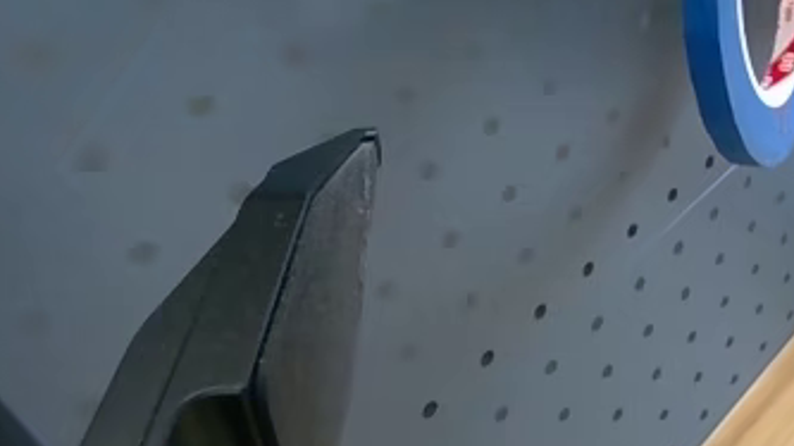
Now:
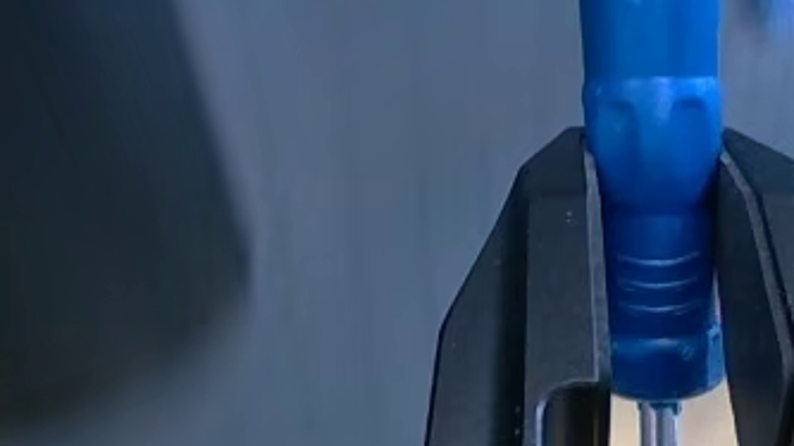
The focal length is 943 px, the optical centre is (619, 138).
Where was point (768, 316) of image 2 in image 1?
on the gripper
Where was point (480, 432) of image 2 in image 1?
on the gripper
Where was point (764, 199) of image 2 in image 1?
on the gripper
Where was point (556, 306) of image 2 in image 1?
on the gripper
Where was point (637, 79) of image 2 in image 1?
out of view
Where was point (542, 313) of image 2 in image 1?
on the gripper
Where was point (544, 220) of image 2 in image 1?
on the gripper
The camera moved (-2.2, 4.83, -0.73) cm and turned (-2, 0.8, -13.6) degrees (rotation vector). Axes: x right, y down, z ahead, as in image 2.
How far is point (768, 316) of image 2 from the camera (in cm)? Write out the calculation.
Same point in image 1: it moves with the camera, so can't triangulate
Depth by eye ~ 9.6 cm
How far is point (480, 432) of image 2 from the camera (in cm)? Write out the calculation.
Same point in image 1: it moves with the camera, so can't triangulate
Depth by eye ~ 8.2 cm
